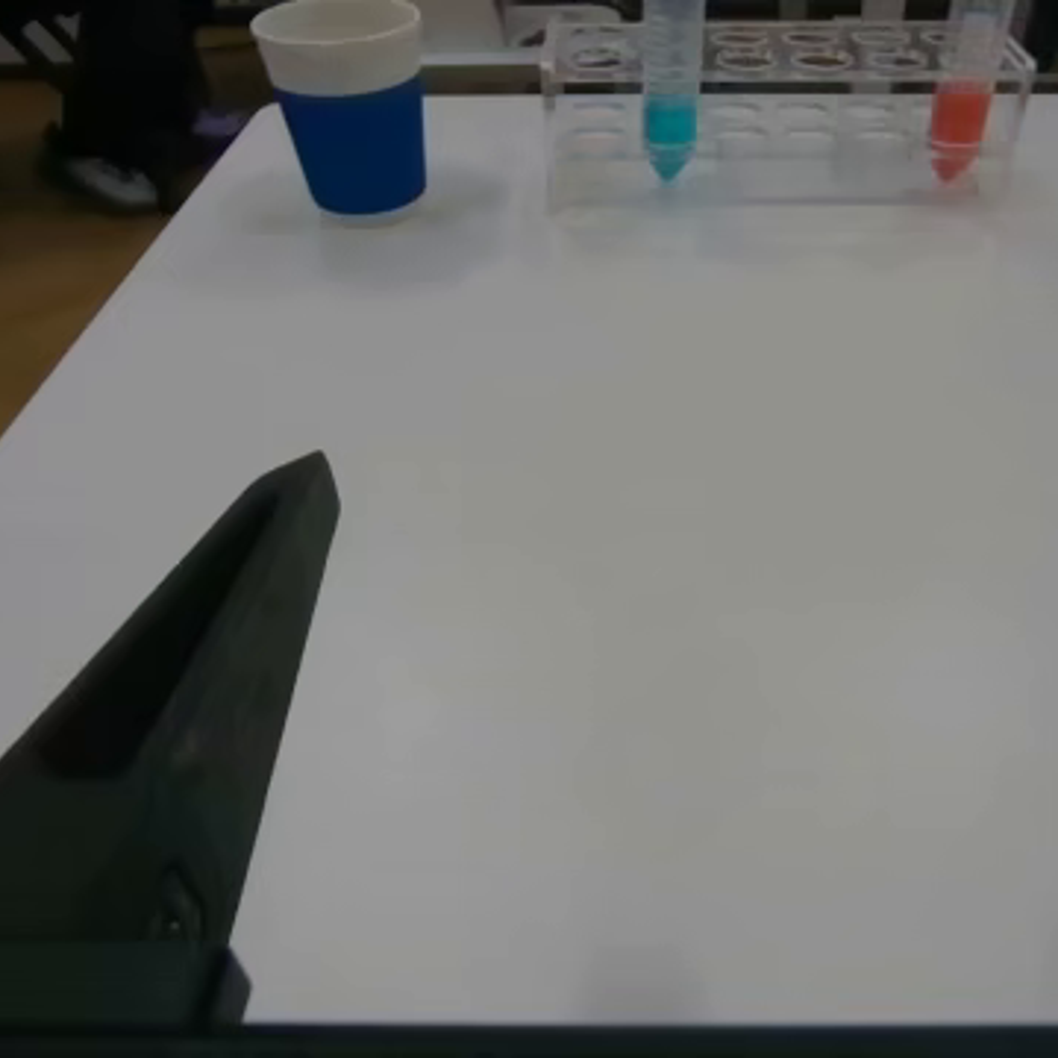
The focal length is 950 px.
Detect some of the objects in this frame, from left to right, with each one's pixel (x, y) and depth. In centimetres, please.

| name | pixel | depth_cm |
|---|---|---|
| blue and white cup | [345, 74] | 42.3 |
| clear plastic tube rack | [789, 113] | 52.3 |

